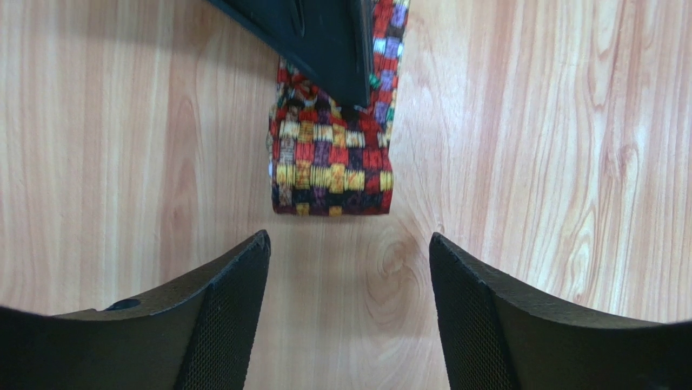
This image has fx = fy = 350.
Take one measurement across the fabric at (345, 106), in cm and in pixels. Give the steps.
Real size ≈ 5.0 cm
Endpoints: (277, 101), (393, 111)
Size in the image = √((393 - 277)² + (111 - 101)²) = 116 px
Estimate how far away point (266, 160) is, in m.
0.16
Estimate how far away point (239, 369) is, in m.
0.11
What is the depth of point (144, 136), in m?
0.16
